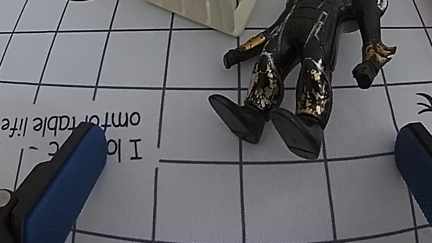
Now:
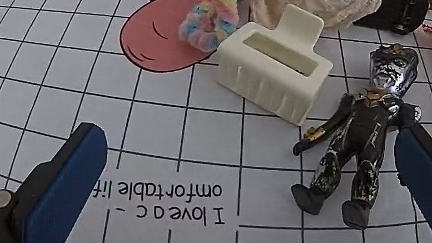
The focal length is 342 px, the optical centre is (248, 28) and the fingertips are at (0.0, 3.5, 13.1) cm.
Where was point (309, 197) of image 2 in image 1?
[240, 116]
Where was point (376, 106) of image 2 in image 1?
out of view
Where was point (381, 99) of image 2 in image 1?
out of view
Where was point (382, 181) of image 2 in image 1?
[339, 94]
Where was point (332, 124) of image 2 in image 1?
[271, 26]
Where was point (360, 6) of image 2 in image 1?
out of view
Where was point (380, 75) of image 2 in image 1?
out of view
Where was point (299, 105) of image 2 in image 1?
[224, 3]
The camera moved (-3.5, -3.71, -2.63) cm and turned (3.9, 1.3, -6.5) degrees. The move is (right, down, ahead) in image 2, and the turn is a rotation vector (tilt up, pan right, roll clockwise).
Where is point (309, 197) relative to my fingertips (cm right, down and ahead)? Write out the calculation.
Same point in image 1: (240, 116)
Lens distortion: too large to triangulate
Depth ≈ 13.6 cm
Right of the camera ≈ 2.7 cm
Down from the camera ≈ 7.5 cm
From the fingertips = (right, down, depth) − fingertips = (2.7, 7.5, 13.6) − (0.0, 3.5, 13.1) = (2.7, 4.0, 0.5) cm
Is that point where the fingertips would close? no
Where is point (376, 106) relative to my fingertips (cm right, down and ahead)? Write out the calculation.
Same point in image 1: out of view, so can't triangulate
Depth ≈ 14.6 cm
Right of the camera ≈ 5.8 cm
Down from the camera ≈ 3.6 cm
From the fingertips = (right, down, depth) − fingertips = (5.8, 3.6, 14.6) − (0.0, 3.5, 13.1) = (5.8, 0.1, 1.5) cm
Is that point where the fingertips would close? no
